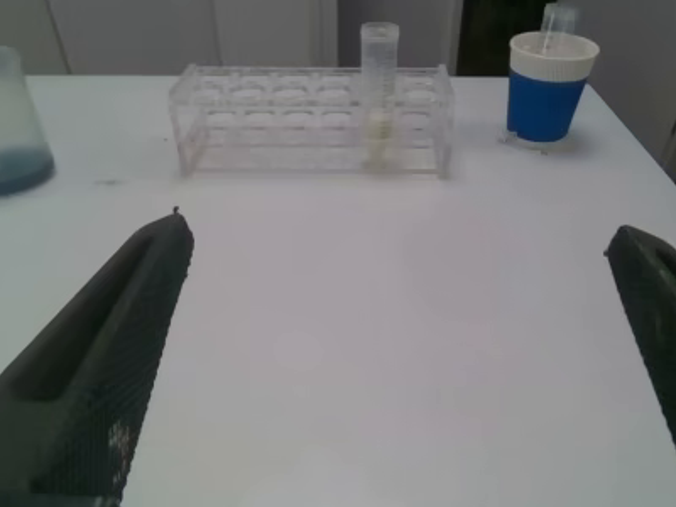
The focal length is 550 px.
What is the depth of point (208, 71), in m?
0.503
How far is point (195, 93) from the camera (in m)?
0.487
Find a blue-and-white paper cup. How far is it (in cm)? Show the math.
Pixel: (548, 76)
Opposite edges: (508, 86), (581, 90)
Apparent size = sqrt((581 - 508)^2 + (90 - 86)^2) = 73 px
Real size ≈ 6.4 cm
Distance = focal length * real size / apparent size = 550 * 6.4 / 73 = 48.2 cm
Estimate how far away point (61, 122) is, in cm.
57.8
